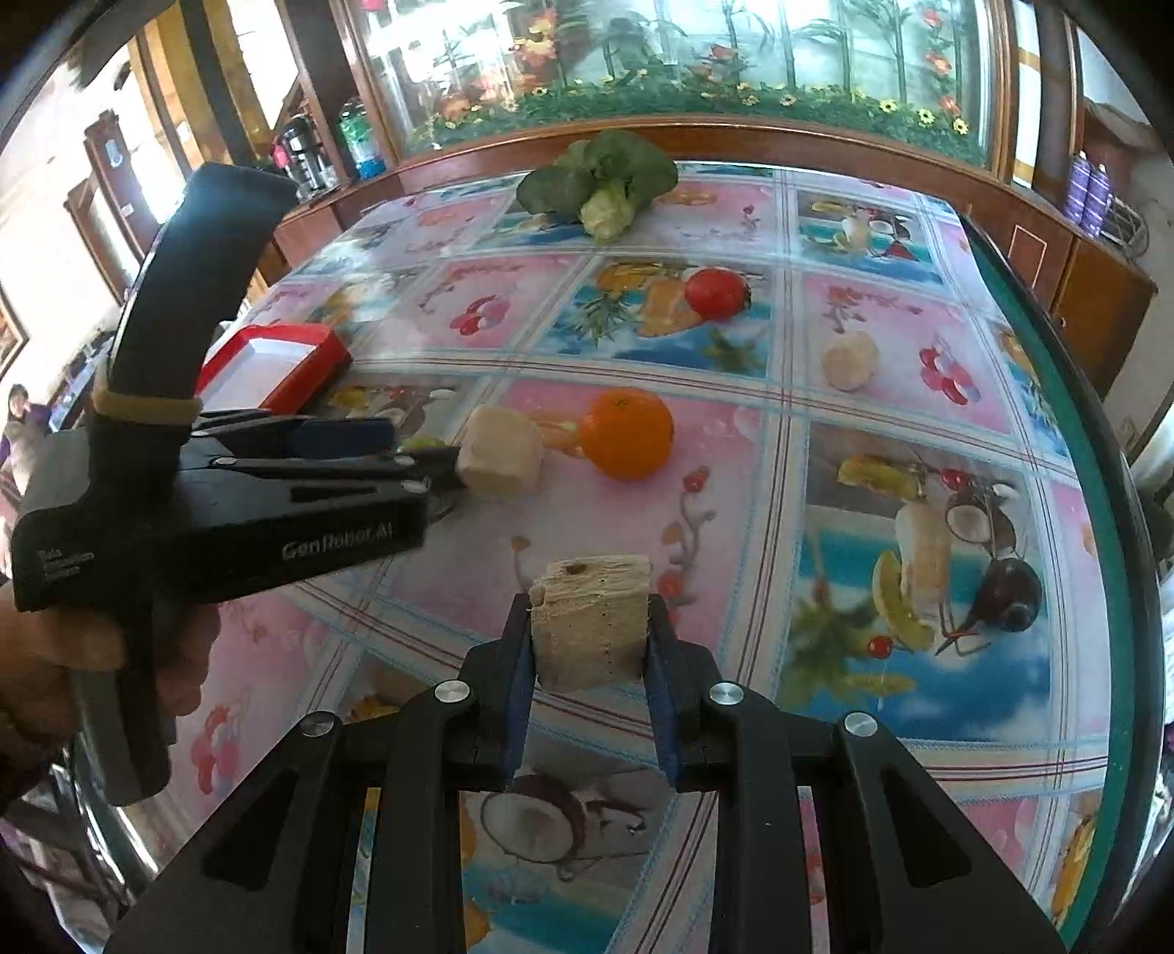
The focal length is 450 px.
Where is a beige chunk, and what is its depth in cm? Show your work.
Position in the image: (591, 621)
Opposite edges: (530, 627), (647, 618)
Size in the image = sqrt((647 - 530)**2 + (627 - 618)**2) = 117 px
Real size ~ 2.7 cm
Depth = focal length * real size / size in the image = 450 * 2.7 / 117 = 10.4 cm
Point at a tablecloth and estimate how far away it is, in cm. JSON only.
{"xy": [881, 353], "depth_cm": 19.6}
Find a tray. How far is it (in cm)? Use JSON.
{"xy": [283, 360], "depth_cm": 30.6}
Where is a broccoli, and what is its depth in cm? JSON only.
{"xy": [599, 180], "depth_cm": 28.9}
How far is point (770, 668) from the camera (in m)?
0.124
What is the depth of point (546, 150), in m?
0.959
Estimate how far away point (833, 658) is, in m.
0.121
